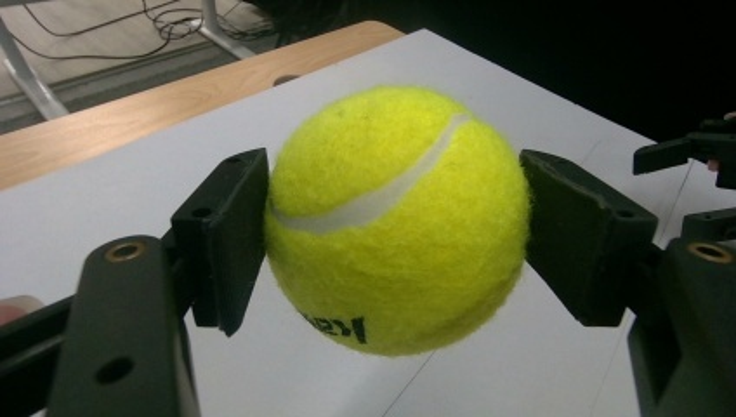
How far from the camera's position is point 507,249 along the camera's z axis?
0.07 m

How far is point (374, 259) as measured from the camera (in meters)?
0.06

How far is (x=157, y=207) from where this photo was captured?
28.2 centimetres

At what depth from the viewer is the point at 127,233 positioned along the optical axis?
0.26m

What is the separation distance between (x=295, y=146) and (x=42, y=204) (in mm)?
295

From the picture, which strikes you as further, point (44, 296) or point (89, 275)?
point (44, 296)

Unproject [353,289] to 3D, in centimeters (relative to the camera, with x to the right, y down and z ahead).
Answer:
(-0.3, 1.4, 6.7)

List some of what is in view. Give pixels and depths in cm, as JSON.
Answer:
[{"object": "tennis ball", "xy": [396, 218], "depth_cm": 6.4}, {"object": "white table", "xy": [105, 209], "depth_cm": 27.5}]

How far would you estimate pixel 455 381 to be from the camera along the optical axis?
22.7cm

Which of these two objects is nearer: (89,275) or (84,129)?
(89,275)

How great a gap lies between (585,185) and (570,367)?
0.694 feet

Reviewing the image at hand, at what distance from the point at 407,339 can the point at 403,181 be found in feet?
0.10

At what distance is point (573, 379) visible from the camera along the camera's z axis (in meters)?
0.24

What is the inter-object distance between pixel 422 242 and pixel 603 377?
0.25 meters

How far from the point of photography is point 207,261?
0.241 ft

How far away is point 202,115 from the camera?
0.37 meters

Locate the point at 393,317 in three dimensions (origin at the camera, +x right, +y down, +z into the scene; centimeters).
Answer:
(0.5, 2.0, 6.9)

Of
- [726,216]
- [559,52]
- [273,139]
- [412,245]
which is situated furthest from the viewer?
[559,52]
